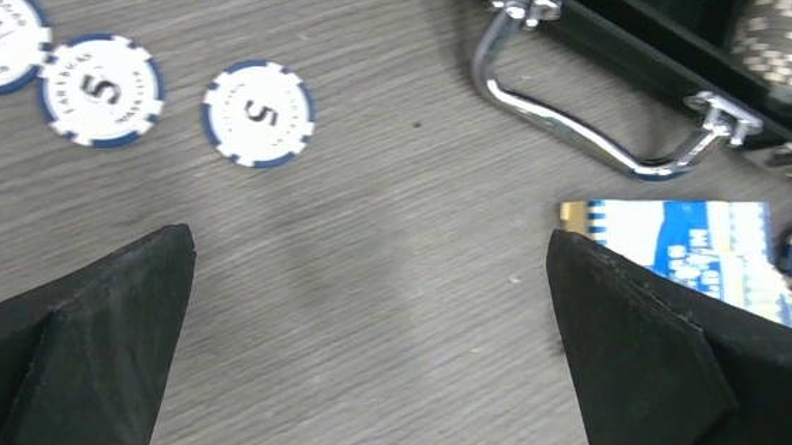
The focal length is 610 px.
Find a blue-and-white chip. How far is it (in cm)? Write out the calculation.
Pixel: (260, 112)
Opposite edges: (202, 114), (314, 114)
Size in pixels = 314 - 202 = 112 px
Physical size ≈ 4.0 cm
Depth = focal length × physical size / size in pixels = 610 × 4.0 / 112 = 21.8 cm
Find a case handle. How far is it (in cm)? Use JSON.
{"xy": [526, 6], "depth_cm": 23.3}
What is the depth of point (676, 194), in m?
0.281
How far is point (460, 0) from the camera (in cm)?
25.8
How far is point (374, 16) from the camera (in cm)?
24.5
